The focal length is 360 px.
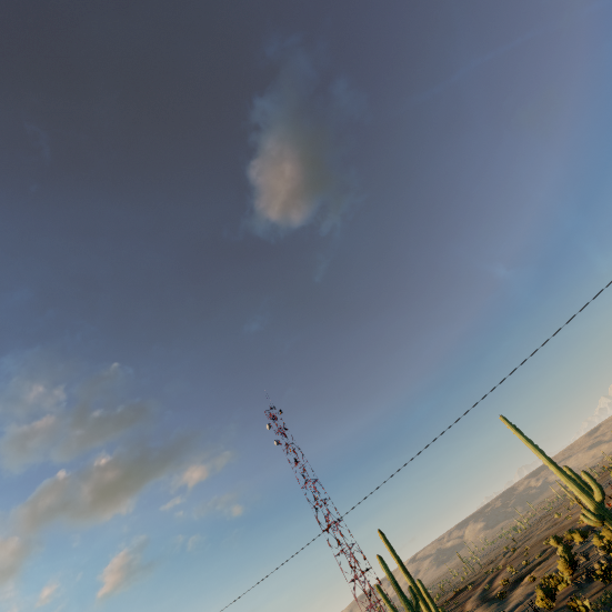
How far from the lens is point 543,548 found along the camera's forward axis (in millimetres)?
81681

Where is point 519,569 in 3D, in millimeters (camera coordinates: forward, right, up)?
(76408, 44499, -55732)

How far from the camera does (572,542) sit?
63.1m

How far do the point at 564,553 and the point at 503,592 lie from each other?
661 inches

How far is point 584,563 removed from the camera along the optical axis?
39.9 m

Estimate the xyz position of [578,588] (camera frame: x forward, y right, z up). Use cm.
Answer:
(2970, 2194, -2303)

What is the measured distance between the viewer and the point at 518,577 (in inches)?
2651

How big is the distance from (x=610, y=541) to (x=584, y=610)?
14.0 meters

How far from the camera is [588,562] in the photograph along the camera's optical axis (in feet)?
128

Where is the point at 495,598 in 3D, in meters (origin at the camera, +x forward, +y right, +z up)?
(62.72, 32.68, -51.04)

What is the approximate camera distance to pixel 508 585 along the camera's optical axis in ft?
214

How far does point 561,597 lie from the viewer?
31022mm

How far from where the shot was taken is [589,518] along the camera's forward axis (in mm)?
21112

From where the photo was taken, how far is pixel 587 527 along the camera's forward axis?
229ft
